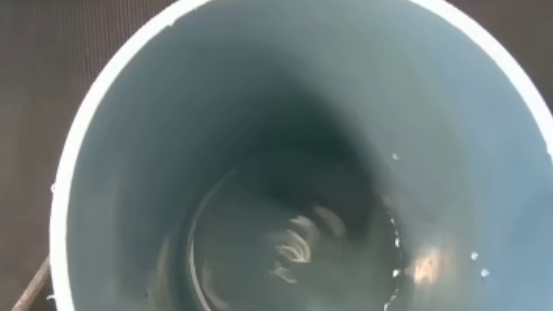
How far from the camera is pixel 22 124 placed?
0.710 feet

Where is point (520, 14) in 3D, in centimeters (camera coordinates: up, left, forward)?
(5.8, -10.1, 22.1)

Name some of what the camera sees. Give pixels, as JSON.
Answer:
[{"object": "little clear water", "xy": [288, 288]}, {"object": "cup", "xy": [147, 124]}]

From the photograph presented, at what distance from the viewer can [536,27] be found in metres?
0.219

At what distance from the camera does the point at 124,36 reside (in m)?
0.226

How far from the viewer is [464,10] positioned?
0.731 feet

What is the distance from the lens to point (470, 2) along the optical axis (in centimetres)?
22.3

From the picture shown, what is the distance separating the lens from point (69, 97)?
0.219 m

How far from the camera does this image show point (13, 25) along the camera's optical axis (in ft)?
0.758

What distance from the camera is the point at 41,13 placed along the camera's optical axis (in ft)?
0.761
